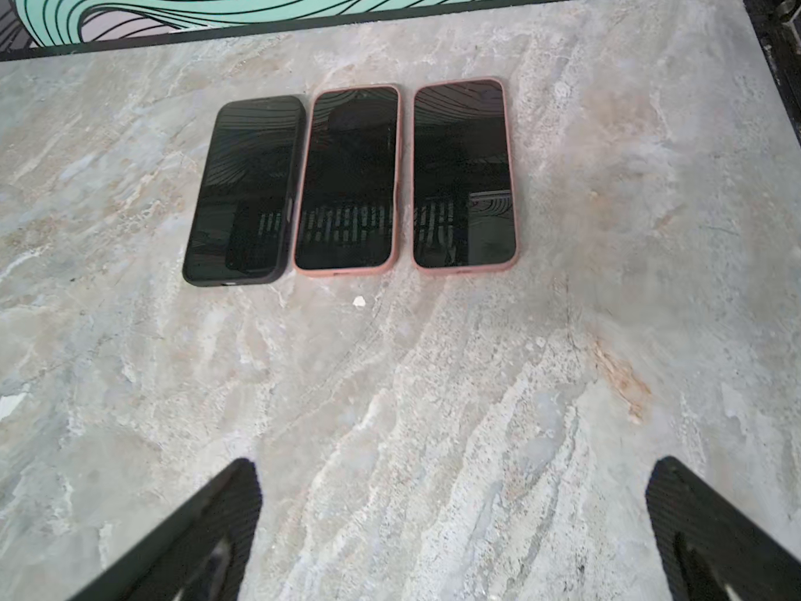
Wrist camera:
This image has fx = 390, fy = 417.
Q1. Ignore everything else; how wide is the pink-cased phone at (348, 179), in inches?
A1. 2.9 inches

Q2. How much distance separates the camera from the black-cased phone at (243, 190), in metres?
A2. 0.298 metres

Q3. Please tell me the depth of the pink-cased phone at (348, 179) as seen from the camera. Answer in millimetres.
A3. 292 millimetres

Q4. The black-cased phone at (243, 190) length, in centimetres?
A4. 14.9 centimetres

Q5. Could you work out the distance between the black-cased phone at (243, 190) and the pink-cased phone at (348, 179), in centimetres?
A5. 8.2 centimetres

